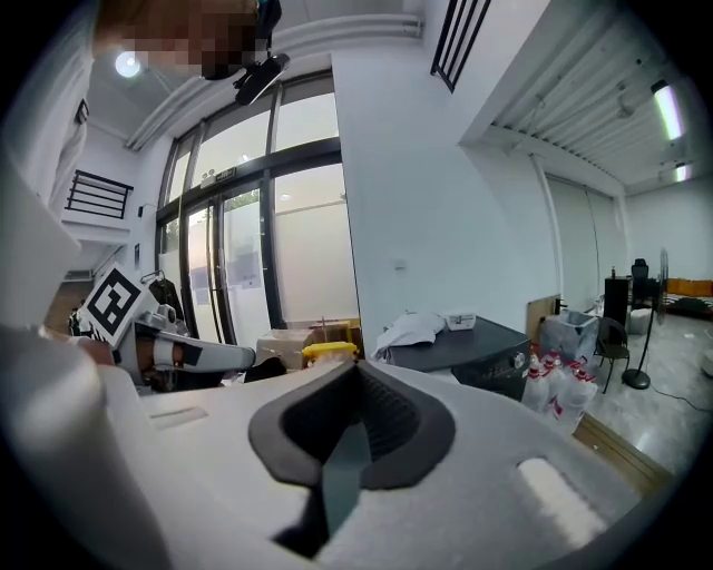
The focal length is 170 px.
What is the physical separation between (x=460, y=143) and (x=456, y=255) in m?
1.19

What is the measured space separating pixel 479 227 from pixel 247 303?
8.419 feet

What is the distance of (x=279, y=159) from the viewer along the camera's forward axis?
5.369 ft

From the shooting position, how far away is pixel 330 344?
111.5 centimetres

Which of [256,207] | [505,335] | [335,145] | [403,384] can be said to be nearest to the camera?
[403,384]

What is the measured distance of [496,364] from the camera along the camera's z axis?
476mm

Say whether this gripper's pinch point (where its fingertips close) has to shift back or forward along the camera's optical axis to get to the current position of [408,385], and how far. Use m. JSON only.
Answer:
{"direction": "back", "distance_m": 0.033}

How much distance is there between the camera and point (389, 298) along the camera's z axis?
4.488 ft

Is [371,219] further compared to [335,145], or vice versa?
[335,145]

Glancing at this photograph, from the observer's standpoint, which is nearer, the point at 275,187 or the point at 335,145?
the point at 335,145

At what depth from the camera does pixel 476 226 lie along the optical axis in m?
1.28

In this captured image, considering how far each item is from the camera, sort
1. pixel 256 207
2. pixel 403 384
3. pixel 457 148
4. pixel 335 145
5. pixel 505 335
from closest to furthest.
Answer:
pixel 403 384
pixel 505 335
pixel 457 148
pixel 335 145
pixel 256 207

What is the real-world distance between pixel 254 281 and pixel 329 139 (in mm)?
1840

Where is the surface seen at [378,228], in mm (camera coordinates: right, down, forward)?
(185, -430, 1354)

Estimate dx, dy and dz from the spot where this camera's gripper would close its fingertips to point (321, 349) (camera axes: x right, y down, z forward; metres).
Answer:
(-0.229, 0.415, 0.986)

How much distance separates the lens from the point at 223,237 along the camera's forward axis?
5.905 ft

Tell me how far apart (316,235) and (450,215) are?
1.31 m

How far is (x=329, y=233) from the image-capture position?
1715 millimetres

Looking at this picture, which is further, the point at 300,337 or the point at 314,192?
the point at 314,192

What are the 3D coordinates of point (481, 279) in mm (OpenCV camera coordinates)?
(1118, -6, 1296)

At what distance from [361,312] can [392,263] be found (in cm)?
48.1

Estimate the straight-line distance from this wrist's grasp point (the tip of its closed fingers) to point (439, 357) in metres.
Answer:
0.59

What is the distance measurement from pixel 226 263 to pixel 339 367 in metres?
2.36

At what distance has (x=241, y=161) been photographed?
5.625 ft

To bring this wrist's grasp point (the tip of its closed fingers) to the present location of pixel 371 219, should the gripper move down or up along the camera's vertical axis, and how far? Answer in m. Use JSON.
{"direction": "up", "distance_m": 0.561}

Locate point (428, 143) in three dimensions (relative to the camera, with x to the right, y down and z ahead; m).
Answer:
(0.697, -1.326, 1.282)

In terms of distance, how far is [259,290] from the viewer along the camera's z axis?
5.835 feet
